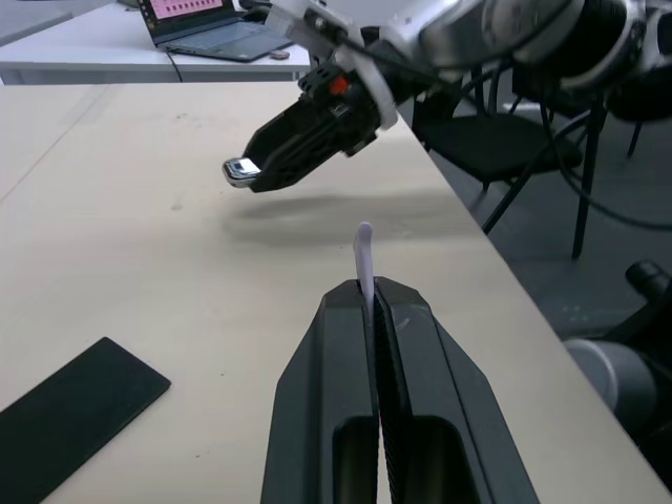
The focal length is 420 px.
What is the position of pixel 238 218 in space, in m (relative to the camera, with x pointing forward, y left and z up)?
(0.345, 0.078, 0.028)

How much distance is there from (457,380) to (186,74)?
35.42 inches

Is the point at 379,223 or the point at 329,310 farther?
the point at 379,223

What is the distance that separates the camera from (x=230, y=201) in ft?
1.209

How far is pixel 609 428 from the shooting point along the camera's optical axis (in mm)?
205

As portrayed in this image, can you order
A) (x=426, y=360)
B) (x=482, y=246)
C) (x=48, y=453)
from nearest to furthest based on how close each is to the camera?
(x=426, y=360), (x=48, y=453), (x=482, y=246)

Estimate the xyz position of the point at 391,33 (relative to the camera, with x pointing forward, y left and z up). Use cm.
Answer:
(28.9, -4.2, 15.6)

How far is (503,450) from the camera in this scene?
0.058 m

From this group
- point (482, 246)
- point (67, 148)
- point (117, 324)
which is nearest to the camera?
point (117, 324)

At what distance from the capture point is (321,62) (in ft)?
1.002

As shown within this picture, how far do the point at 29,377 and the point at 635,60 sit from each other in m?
0.425

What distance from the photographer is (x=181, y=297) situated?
27.2 centimetres

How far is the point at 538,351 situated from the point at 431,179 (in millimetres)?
215

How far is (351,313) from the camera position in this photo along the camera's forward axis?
3.05 inches

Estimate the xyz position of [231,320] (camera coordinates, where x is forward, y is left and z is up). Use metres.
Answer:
(0.257, 0.063, -0.043)

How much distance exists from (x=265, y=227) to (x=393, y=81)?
147 millimetres

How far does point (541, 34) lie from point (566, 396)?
0.230m

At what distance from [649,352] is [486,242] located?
254 millimetres

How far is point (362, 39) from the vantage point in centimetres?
27.9

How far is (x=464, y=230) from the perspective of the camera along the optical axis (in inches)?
13.45

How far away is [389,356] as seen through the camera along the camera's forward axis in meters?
0.070

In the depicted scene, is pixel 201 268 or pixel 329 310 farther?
pixel 201 268
